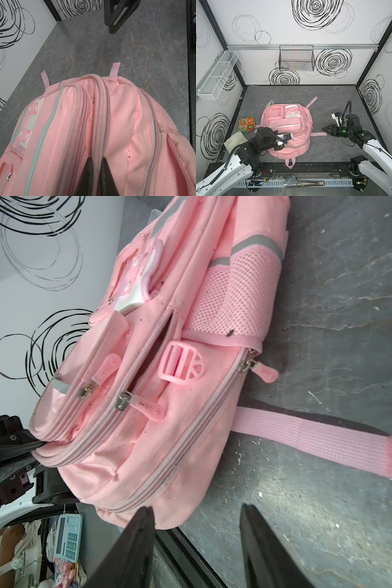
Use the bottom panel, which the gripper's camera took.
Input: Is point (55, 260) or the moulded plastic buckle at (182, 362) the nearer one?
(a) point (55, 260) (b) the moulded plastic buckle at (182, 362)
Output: (b)
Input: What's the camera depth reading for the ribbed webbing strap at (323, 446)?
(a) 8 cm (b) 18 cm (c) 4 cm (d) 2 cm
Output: (b)
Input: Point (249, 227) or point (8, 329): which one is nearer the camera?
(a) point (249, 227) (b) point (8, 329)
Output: (a)
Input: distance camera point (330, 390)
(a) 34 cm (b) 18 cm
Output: (b)
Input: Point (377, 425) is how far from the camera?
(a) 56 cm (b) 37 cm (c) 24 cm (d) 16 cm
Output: (d)
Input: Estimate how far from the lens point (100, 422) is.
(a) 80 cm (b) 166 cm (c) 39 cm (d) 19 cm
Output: (d)
